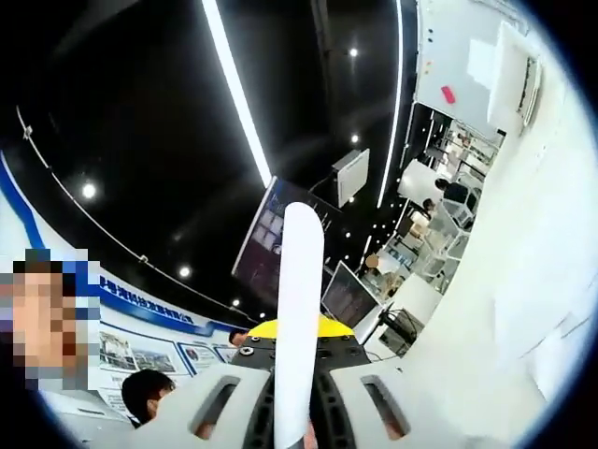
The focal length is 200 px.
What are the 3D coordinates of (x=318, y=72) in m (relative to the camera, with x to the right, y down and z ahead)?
(0.246, -2.083, 2.046)

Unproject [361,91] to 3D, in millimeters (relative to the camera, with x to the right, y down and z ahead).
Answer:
(1051, -2327, 2672)

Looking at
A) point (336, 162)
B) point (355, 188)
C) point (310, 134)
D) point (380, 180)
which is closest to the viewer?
point (310, 134)

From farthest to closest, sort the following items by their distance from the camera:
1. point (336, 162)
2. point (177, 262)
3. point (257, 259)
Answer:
point (336, 162) > point (177, 262) > point (257, 259)

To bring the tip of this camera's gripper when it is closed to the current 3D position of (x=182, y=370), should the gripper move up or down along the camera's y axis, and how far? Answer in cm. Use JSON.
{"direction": "down", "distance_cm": 125.9}

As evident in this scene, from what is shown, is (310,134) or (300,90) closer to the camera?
(300,90)

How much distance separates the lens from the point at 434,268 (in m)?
2.275

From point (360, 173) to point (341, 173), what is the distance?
2.163 feet

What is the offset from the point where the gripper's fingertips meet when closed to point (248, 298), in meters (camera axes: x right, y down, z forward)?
(-1.159, 1.544, 3.915)

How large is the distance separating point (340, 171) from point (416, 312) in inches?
96.37

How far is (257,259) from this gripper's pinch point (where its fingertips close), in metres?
0.891

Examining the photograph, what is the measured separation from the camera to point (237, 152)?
6.975 feet

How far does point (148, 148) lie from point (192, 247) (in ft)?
4.912

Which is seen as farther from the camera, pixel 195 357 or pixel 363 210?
pixel 363 210

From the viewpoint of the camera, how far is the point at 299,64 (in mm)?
1822

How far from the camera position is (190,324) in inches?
82.08

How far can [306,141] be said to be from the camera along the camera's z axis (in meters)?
2.725

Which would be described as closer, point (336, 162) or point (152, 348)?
point (152, 348)

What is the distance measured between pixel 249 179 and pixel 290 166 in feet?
2.223

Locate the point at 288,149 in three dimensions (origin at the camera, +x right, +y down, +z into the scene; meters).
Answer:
(-0.165, -1.090, 2.616)

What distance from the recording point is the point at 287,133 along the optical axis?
243.3 cm

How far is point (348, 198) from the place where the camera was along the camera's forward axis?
398.0 cm

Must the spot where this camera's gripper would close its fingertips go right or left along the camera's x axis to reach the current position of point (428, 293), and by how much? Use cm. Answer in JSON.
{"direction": "right", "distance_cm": 138.7}

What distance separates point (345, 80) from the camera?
2.368 m

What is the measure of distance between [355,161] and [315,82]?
5.189 feet

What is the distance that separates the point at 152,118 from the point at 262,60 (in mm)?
1303

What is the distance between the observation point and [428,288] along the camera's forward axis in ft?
5.733
